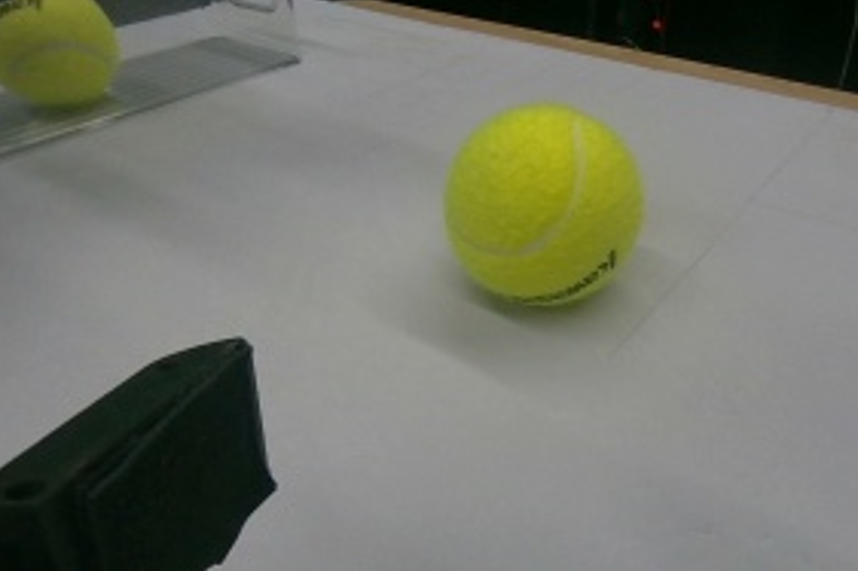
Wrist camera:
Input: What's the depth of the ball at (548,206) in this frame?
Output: 7.6 in
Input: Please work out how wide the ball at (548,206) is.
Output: 2.5 in
